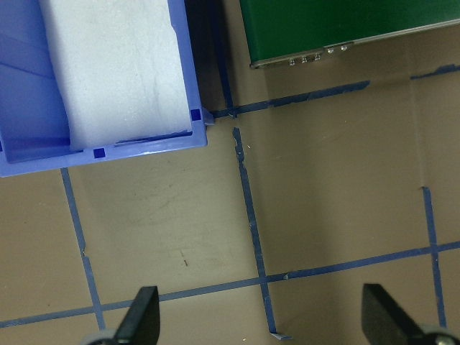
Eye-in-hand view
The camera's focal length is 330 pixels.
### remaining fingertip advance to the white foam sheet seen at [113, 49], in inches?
10.4 inches

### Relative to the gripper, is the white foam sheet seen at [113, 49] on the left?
yes

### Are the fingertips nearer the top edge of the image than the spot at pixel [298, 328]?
yes

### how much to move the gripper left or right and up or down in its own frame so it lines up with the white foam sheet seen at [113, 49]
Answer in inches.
6.2 inches to the left, 7.0 inches up

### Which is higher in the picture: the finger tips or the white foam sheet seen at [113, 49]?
the white foam sheet seen at [113, 49]

